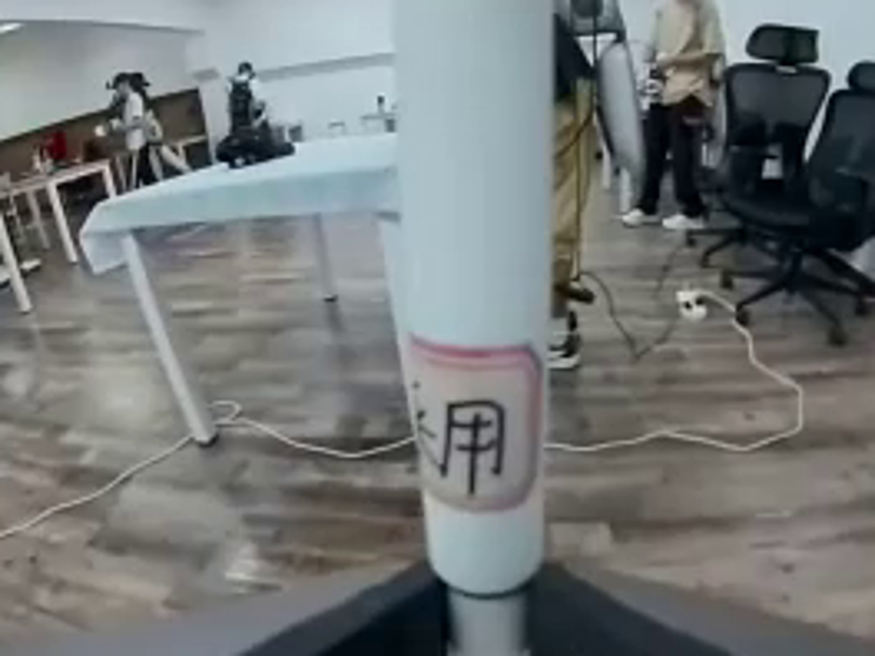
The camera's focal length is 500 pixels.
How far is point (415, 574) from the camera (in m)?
0.10
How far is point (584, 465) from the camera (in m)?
1.24
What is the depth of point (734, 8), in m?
3.26
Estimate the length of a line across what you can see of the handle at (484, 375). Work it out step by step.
Physical span ~ 2.5 cm
Opposite edges: (407, 374), (546, 376)
Span in the image = sqrt((546 - 407)**2 + (376 - 374)**2) = 139 px
